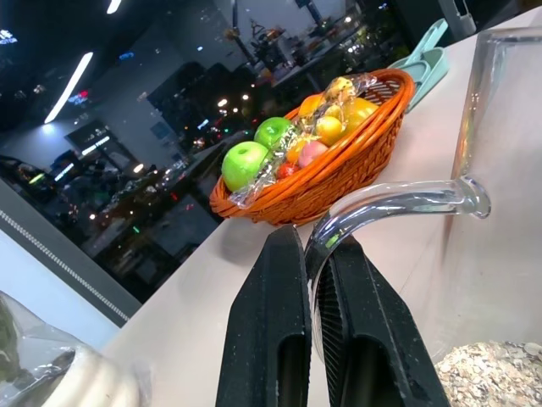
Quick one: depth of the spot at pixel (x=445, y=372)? 13.4 cm
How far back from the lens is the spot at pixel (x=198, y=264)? 46.4 cm
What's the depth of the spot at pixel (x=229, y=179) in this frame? 37.7 cm
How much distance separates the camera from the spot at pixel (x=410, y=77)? 31.4 cm
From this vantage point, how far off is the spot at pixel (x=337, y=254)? 7.5 cm
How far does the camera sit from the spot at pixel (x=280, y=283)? 6.7 cm
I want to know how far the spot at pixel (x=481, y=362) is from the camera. 13.1 cm
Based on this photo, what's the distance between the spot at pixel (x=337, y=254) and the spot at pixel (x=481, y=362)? 10.2 cm
